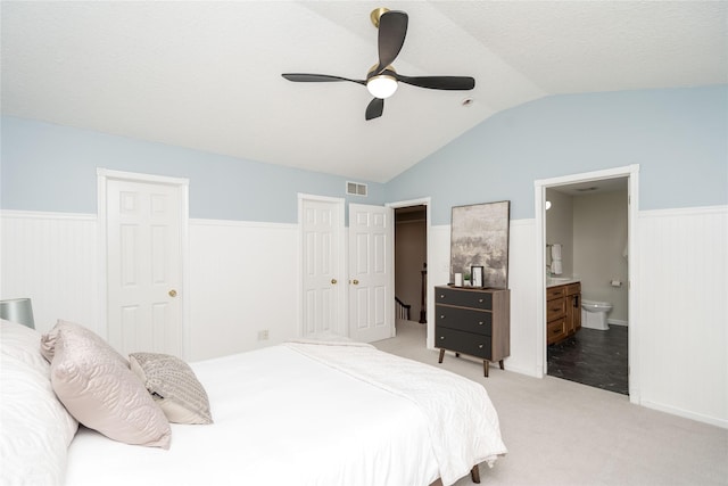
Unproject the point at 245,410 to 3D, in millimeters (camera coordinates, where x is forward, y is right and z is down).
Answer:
(1577, -548, 770)

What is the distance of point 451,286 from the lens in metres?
4.23

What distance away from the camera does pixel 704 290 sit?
272 centimetres

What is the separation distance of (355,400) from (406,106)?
3013 millimetres

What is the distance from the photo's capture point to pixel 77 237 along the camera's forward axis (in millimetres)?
3018

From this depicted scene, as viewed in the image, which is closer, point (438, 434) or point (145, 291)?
point (438, 434)

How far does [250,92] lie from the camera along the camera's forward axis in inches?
119

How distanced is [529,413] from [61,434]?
9.96ft

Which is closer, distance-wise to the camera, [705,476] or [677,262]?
[705,476]

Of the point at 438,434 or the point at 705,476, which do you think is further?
the point at 705,476

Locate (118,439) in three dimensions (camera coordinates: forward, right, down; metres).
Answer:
(1.25, -0.89, 0.72)

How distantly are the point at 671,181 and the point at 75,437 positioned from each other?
4170mm

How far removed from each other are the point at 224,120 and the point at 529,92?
3130mm

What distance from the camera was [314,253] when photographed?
15.3 feet

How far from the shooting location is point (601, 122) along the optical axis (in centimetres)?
328

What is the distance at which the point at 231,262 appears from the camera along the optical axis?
388 centimetres

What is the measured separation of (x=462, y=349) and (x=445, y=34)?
3.10 meters

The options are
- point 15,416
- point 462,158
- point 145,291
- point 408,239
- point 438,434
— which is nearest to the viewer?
point 15,416

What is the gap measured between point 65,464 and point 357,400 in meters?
1.08

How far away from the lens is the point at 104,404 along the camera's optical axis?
3.94 feet

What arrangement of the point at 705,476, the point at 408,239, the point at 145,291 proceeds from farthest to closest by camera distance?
1. the point at 408,239
2. the point at 145,291
3. the point at 705,476

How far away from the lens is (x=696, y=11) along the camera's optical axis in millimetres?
1849

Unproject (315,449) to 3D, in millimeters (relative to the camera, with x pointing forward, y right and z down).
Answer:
(1275, -180, 767)
